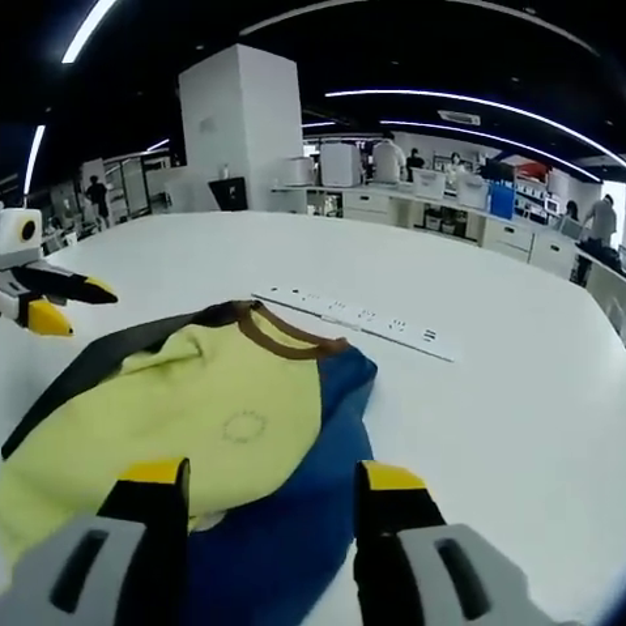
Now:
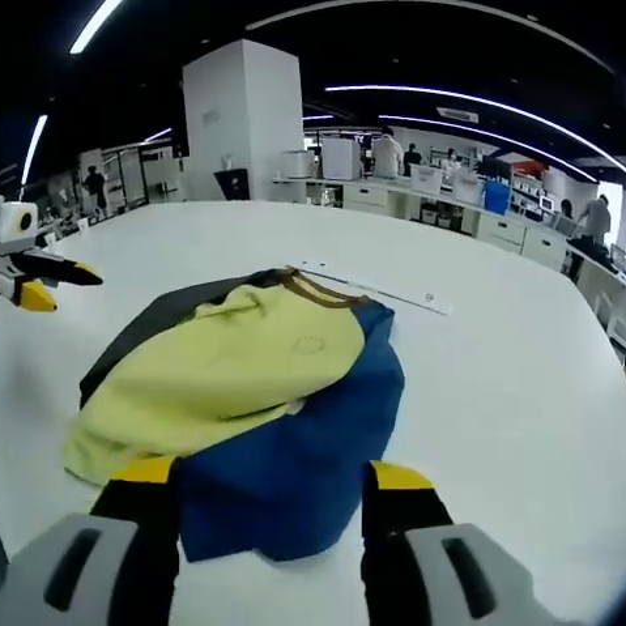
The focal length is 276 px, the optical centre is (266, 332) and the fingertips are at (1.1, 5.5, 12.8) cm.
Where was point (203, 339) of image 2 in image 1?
[128, 401]
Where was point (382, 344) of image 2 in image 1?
[351, 423]
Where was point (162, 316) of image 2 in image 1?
[92, 369]
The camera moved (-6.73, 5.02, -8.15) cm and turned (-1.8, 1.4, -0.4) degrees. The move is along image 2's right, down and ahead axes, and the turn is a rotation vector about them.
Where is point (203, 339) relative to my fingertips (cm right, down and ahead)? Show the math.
Match in image 1: (128, 401)
Lens distortion: too large to triangulate
Depth by eye ≈ 30.9 cm
Right of the camera ≈ -7.3 cm
Down from the camera ≈ 0.8 cm
Offset = (right, down, depth) - fingertips = (-7.3, 0.8, 30.9) - (1.1, 5.5, 12.8) = (-8.4, -4.7, 18.1) cm
Between the fingers? no
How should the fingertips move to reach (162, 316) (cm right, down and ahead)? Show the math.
Match in image 1: (92, 369)
Lens distortion: too large to triangulate
Depth by eye ≈ 33.5 cm
Right of the camera ≈ -13.3 cm
Down from the camera ≈ -2.0 cm
Offset = (right, down, depth) - fingertips = (-13.3, -2.0, 33.5) - (1.1, 5.5, 12.8) = (-14.4, -7.5, 20.7) cm
Between the fingers? no
